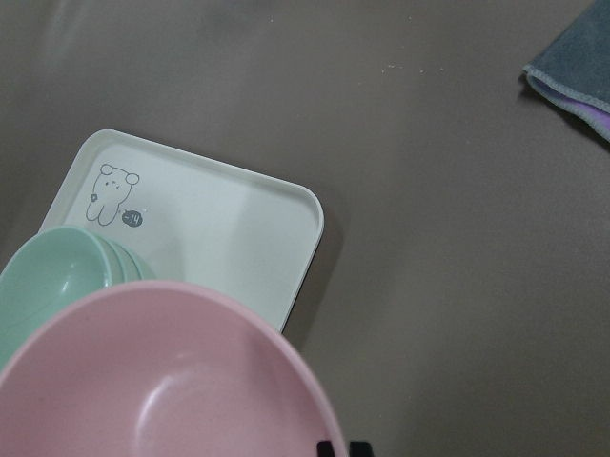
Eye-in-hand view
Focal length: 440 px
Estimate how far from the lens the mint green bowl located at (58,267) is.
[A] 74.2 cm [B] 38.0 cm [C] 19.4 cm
[B]
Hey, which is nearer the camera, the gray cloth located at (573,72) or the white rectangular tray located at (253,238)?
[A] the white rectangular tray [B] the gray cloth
[B]
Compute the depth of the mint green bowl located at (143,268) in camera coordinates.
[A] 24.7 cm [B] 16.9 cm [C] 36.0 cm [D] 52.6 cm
[C]
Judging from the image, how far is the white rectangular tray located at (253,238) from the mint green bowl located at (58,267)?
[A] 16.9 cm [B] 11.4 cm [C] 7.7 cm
[A]
